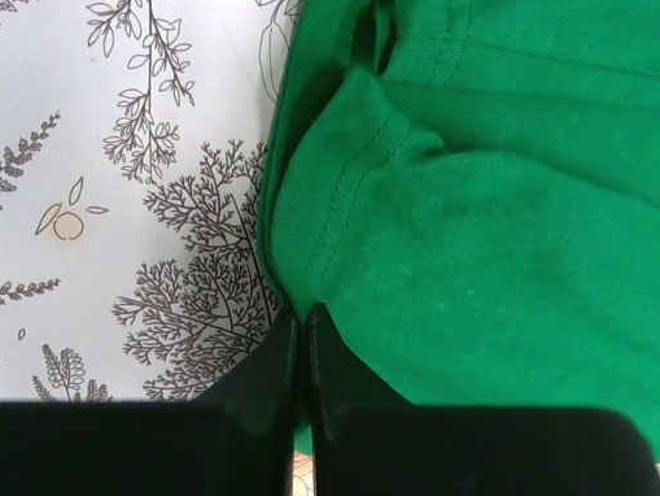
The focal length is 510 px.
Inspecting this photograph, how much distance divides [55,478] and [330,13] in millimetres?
122

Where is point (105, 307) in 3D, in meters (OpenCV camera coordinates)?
(-0.062, 0.016, 0.138)

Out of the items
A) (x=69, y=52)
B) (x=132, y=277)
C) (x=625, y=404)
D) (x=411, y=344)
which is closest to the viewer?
(x=69, y=52)

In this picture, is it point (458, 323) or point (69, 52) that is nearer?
point (69, 52)

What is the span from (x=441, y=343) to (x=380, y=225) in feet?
0.146

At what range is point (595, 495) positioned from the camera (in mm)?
31

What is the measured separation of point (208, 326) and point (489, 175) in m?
0.090

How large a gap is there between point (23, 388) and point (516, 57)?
0.529 feet

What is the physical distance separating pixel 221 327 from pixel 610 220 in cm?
12.0

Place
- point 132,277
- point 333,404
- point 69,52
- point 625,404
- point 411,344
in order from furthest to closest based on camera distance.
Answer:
point 625,404
point 411,344
point 132,277
point 69,52
point 333,404

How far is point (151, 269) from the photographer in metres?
0.138

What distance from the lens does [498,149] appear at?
5.61 inches

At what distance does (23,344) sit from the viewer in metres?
0.135

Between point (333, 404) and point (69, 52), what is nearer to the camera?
point (333, 404)

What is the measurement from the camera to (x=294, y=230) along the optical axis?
0.138m

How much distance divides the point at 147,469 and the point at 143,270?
11.4 cm

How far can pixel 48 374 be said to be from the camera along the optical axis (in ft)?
0.458

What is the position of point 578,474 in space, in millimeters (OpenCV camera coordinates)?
(15, 14, 32)

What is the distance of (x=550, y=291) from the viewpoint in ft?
0.523

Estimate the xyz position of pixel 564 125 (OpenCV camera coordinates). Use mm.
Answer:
(67, -35, 147)

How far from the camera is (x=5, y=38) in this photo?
113 millimetres

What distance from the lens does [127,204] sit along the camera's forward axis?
131 millimetres
